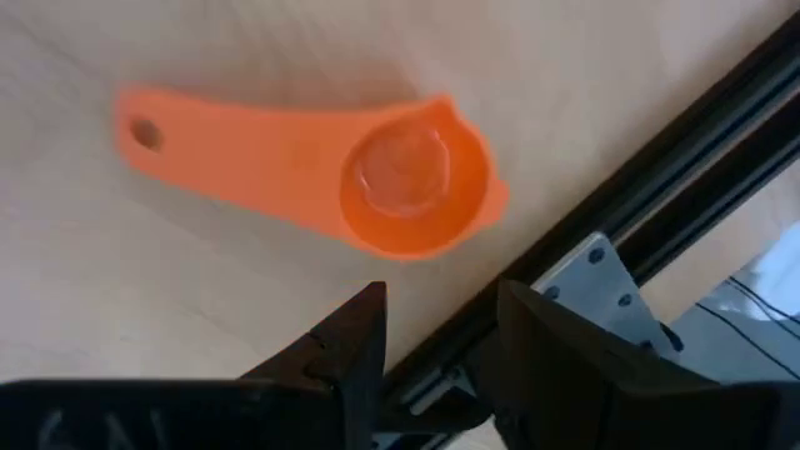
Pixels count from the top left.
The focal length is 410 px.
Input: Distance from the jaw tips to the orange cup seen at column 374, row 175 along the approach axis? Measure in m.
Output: 0.066 metres
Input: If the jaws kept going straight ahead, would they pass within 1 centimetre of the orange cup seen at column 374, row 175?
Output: No
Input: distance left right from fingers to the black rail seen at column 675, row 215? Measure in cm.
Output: Right: 14.9 centimetres
